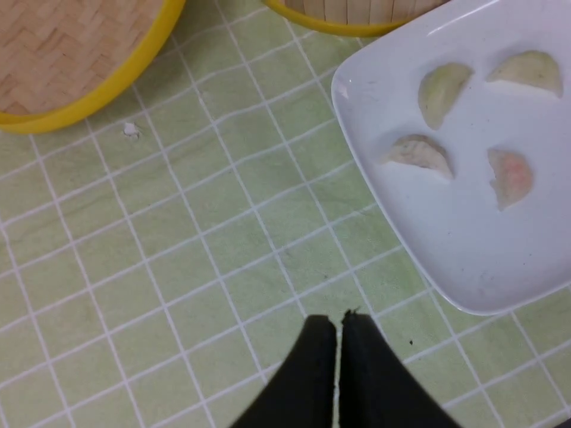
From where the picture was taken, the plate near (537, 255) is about 0.393 m away.
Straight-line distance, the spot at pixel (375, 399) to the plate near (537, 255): 0.360 m.
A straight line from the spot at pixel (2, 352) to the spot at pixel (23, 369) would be 0.022 m long.
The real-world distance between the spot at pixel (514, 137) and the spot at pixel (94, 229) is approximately 0.343 m.
